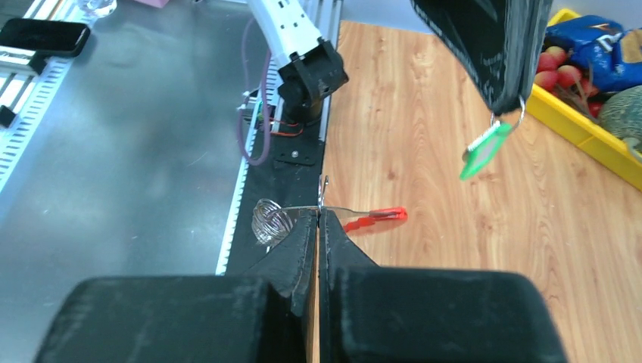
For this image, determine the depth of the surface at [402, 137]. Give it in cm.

57.5cm.

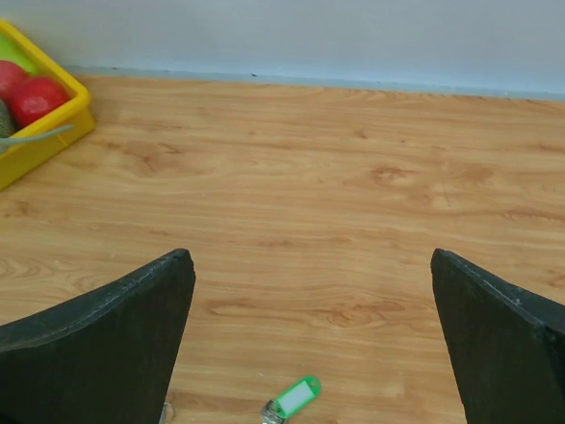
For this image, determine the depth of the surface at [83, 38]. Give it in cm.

63.3cm.

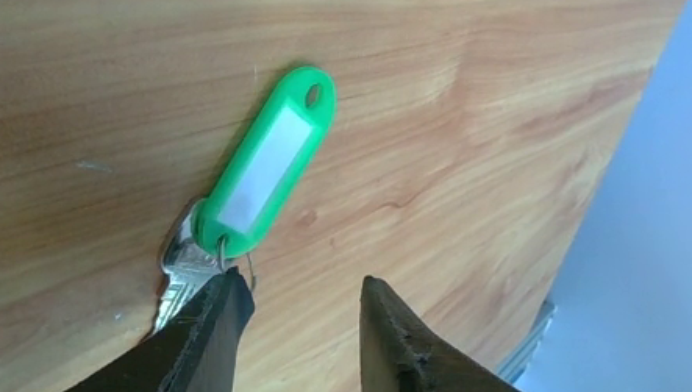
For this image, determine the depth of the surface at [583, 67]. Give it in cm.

35.0cm.

